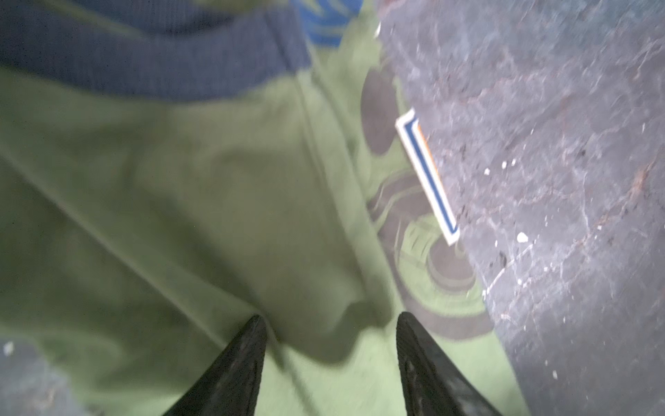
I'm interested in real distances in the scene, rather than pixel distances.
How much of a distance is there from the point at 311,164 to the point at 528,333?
0.18 meters

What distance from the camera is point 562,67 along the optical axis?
0.15m

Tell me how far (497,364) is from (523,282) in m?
0.05

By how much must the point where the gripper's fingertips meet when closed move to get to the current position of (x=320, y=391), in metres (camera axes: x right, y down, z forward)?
(-0.004, 0.031, 0.012)

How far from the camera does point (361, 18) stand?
0.11 m

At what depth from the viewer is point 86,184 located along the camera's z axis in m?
0.08

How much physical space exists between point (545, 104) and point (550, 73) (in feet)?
0.06

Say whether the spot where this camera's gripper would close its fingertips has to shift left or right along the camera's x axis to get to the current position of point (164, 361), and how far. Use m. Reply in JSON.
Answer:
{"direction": "left", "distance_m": 0.063}

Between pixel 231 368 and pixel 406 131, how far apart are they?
11.8 cm

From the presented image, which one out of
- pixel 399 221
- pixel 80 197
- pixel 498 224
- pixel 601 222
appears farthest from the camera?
pixel 601 222

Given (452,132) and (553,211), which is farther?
(553,211)

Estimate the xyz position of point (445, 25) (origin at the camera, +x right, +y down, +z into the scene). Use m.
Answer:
(0.062, -0.088, 0.126)

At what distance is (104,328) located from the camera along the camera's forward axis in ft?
0.28

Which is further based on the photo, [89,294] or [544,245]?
[544,245]

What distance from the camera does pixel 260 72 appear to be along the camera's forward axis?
0.09 metres

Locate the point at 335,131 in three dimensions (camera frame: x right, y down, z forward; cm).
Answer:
(0.1, -2.9, 10.5)

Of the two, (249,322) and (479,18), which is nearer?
(249,322)

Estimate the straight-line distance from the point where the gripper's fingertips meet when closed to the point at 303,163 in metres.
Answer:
0.07

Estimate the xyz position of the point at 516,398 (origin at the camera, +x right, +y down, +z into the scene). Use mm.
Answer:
(126, 127, 159)

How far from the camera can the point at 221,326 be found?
3.64 inches

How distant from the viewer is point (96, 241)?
0.279 feet

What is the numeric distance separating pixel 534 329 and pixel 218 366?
0.20 m

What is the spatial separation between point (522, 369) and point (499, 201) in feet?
0.37

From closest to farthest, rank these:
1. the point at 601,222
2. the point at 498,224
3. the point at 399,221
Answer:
the point at 399,221 < the point at 498,224 < the point at 601,222

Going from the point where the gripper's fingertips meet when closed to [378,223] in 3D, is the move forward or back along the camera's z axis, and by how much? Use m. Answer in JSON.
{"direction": "forward", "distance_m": 0.025}

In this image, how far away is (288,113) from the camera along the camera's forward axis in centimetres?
9.7

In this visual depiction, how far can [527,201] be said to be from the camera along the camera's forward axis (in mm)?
151
